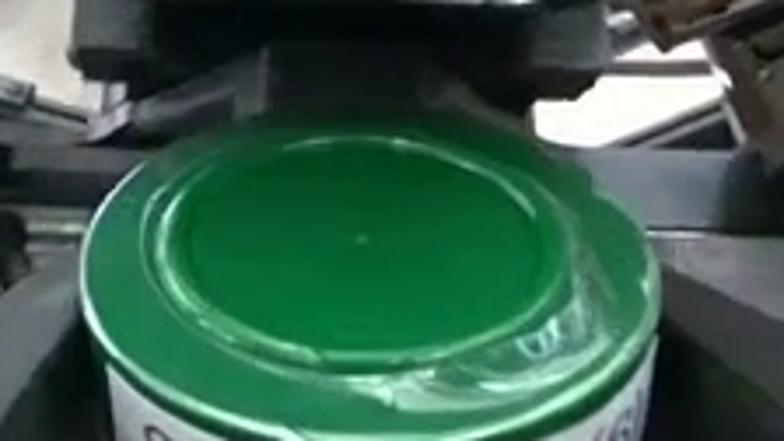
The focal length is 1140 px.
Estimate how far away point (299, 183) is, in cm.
9.1
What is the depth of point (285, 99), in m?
0.112
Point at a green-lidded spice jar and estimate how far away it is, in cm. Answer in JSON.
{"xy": [372, 285], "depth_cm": 8.2}
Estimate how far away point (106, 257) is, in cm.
8.6
